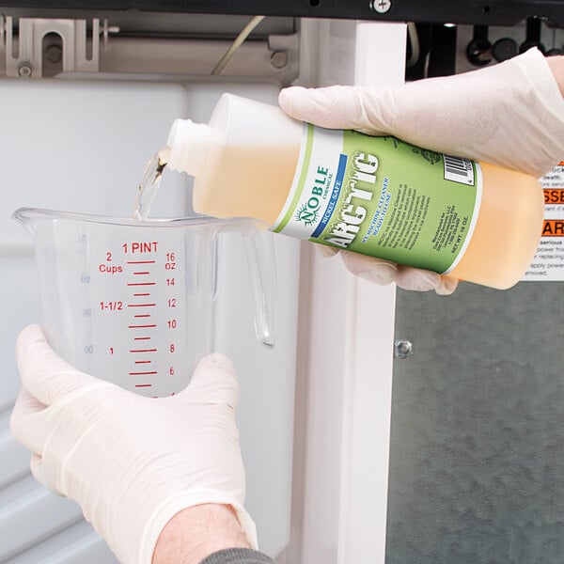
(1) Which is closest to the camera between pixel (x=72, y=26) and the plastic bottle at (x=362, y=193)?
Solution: the plastic bottle at (x=362, y=193)
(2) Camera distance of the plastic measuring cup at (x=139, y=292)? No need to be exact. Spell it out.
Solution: sixty-six centimetres
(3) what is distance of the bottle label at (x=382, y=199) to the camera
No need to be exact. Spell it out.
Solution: sixty-five centimetres
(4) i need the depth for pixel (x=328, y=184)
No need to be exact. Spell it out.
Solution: sixty-four centimetres
